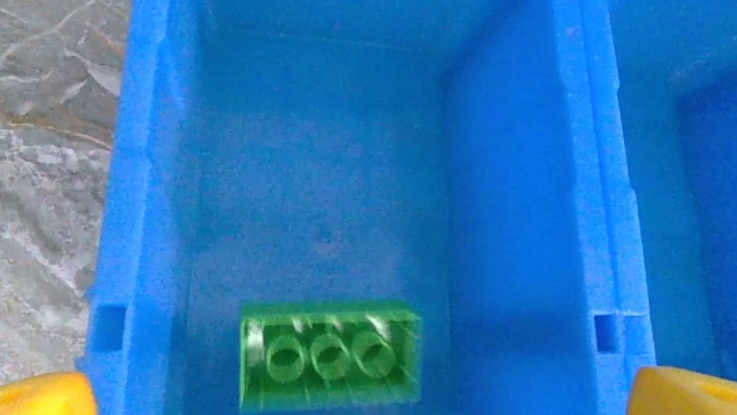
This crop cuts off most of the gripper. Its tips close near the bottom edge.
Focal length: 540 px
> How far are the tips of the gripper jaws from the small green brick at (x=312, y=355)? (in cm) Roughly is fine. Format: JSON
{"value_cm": 10}
